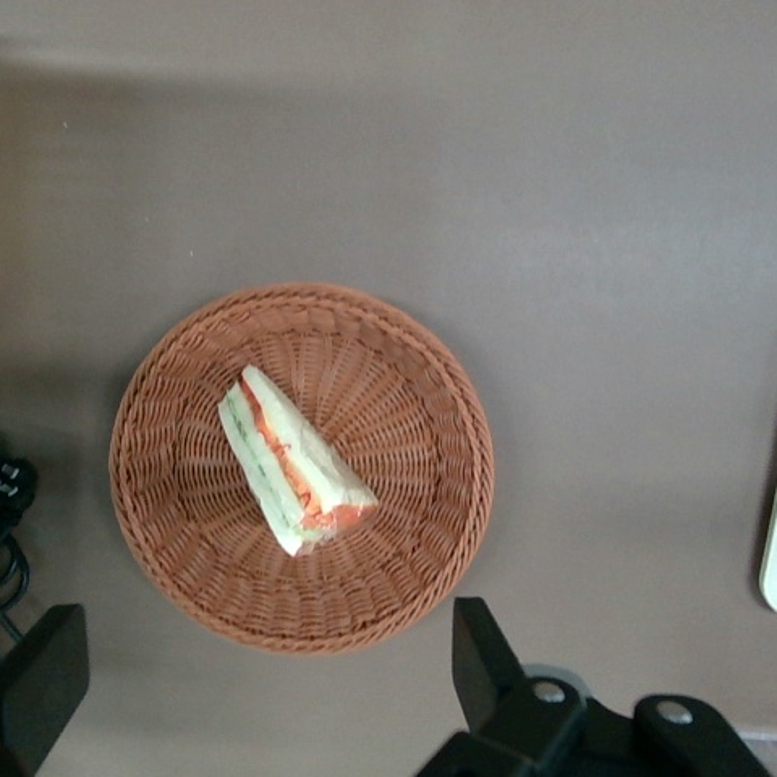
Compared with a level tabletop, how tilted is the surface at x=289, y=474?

42 degrees

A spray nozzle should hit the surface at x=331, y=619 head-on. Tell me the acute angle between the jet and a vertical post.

52 degrees

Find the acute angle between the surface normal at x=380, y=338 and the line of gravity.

63 degrees

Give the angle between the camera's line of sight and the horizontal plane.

82 degrees

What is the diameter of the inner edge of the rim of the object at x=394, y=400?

27.4 cm

